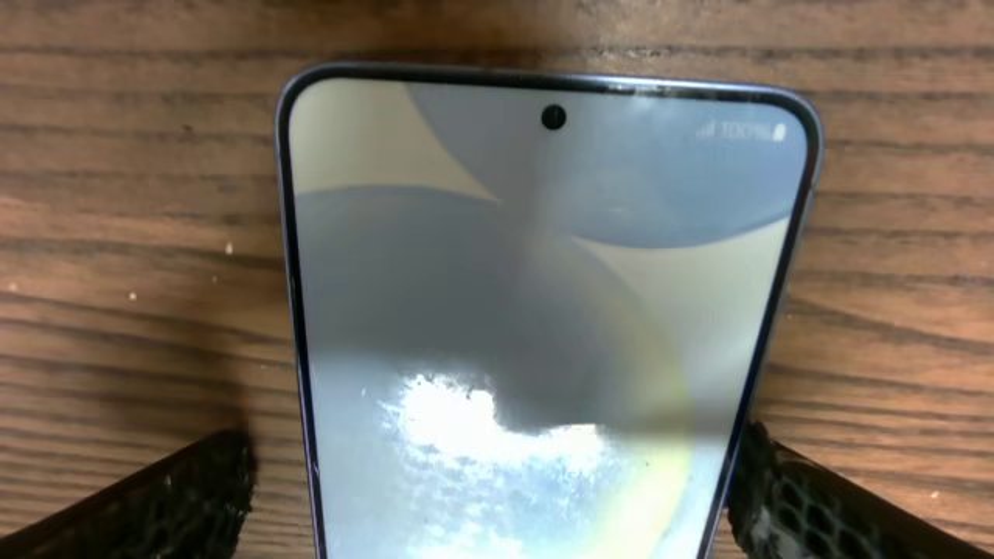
What's the offset between my fingertips and the phone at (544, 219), per axis of my own frame? No need to be exact. Tell me briefly.
It's 1 cm right, 5 cm up and 0 cm forward.
